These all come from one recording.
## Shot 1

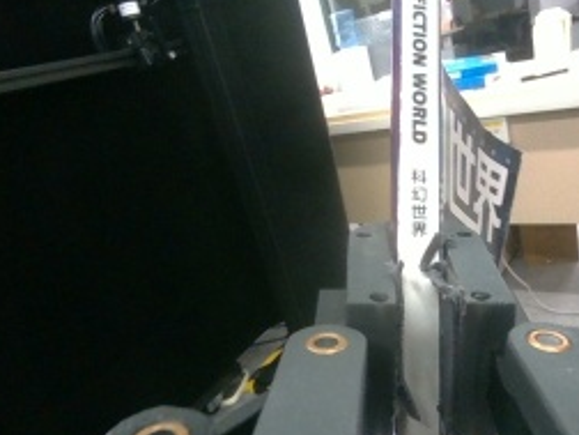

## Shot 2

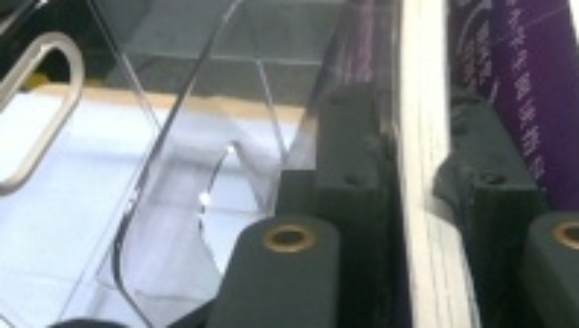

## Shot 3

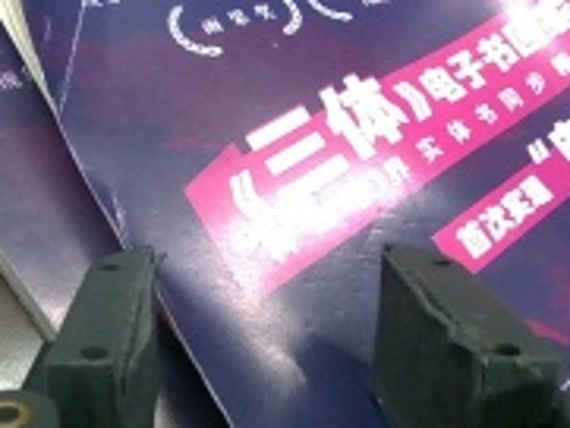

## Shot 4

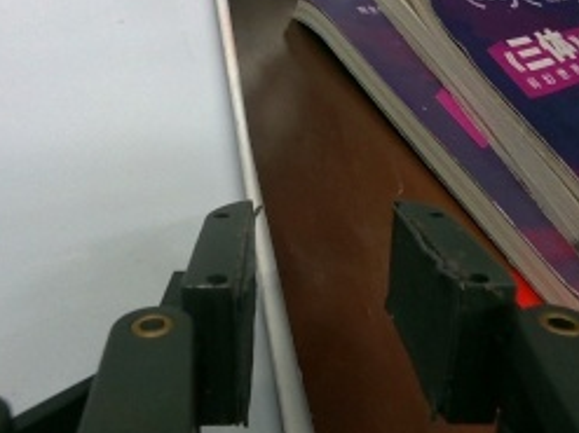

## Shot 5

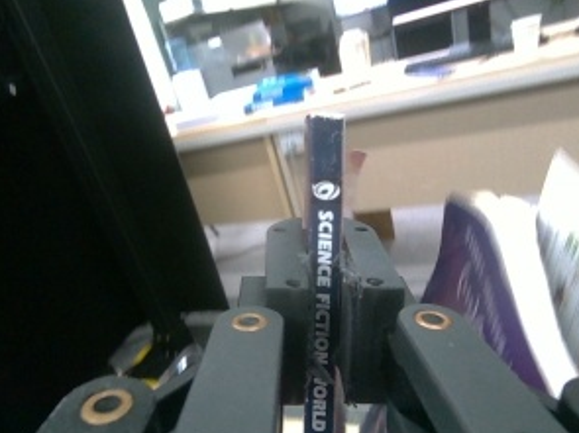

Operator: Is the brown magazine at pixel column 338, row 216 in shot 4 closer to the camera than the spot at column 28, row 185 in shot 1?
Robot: yes
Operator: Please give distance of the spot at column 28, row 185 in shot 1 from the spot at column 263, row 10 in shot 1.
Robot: 2 feet
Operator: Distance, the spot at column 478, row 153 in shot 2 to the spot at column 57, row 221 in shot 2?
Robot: 1 foot
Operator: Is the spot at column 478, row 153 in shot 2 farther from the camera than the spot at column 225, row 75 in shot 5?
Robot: no
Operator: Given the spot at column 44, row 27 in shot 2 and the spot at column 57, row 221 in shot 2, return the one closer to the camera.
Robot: the spot at column 44, row 27 in shot 2
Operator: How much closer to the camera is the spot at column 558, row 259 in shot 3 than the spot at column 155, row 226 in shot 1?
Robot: 4 feet
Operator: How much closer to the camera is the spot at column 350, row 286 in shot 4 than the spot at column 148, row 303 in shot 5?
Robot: 4 feet
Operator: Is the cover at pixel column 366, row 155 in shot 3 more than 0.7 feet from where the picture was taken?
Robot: no
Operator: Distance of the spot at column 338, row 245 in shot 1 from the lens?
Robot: 5 feet
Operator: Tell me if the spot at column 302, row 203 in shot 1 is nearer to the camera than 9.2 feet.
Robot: yes
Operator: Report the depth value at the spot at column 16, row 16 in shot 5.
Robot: 3 feet
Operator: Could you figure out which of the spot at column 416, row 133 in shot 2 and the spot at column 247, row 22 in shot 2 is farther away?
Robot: the spot at column 247, row 22 in shot 2
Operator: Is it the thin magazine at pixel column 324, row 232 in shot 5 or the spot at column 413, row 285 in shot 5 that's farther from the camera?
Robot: the spot at column 413, row 285 in shot 5
